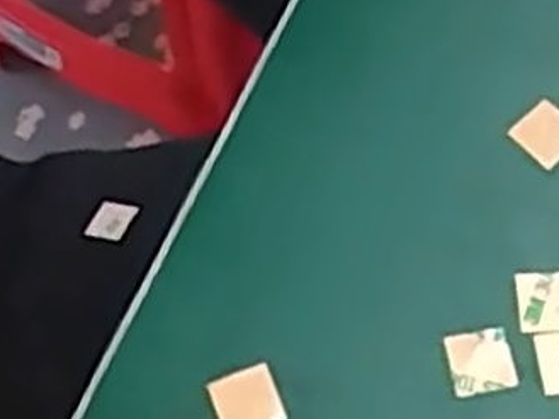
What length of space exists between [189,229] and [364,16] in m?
0.08

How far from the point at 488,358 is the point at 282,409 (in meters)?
0.05

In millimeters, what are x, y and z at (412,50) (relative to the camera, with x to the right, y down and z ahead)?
(37, -45, 338)

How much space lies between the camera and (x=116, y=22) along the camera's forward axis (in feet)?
3.85

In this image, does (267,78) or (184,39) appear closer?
(267,78)

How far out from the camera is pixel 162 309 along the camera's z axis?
313mm

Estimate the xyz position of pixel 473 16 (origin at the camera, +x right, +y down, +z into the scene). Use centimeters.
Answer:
(5.5, -5.5, 34.1)

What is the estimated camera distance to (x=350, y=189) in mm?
324

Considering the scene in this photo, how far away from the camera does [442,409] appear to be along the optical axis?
0.980ft

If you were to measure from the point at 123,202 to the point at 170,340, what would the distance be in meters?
0.14

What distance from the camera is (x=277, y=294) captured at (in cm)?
31.3

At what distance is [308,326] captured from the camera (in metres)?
0.31

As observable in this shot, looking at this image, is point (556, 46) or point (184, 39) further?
point (184, 39)

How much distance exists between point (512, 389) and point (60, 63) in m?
0.79

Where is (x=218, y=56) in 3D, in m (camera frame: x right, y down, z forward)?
(-0.046, -0.115, 0.914)

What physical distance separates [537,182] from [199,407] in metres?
0.10

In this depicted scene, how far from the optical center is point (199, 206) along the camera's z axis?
322 millimetres

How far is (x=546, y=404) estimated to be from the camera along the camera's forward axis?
0.970 ft

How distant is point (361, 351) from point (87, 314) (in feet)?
0.48

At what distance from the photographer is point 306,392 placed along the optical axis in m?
0.30
